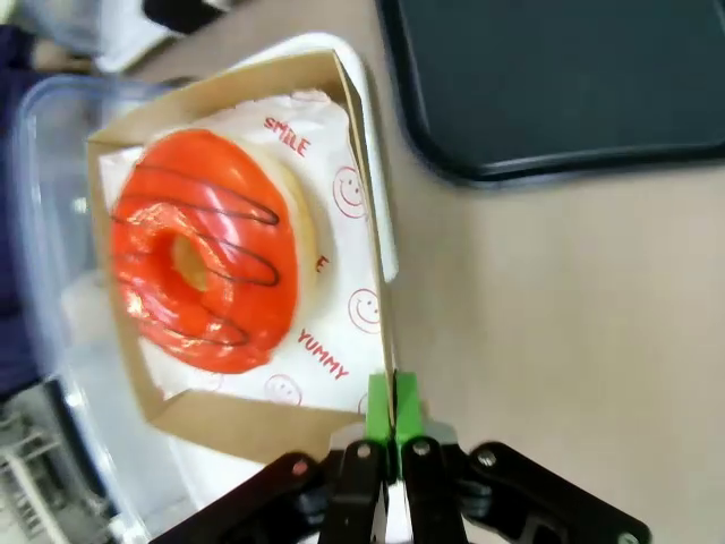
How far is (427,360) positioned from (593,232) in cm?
15.2

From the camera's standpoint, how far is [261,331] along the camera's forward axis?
134mm

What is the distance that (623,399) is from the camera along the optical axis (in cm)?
24.9

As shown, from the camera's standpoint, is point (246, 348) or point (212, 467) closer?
point (246, 348)

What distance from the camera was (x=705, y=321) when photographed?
0.21 metres

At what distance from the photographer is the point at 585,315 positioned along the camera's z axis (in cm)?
25.2

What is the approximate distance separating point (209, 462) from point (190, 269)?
383 mm

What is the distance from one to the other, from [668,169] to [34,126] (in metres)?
0.41

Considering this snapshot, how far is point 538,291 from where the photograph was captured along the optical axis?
26.2 cm

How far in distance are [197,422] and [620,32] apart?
343 mm

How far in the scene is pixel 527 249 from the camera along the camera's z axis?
26.0 cm

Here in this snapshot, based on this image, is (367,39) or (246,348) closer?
(246,348)

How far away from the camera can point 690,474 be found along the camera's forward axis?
0.756 ft

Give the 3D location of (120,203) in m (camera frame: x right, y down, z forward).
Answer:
(-0.091, -0.028, 0.134)

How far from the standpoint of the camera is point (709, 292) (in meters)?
0.21

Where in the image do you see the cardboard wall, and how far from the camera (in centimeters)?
[232, 423], 17.0 centimeters

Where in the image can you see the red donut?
(205, 266)

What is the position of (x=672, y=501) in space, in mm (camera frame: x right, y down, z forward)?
(265, 191, 239)

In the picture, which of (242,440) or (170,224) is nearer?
(170,224)
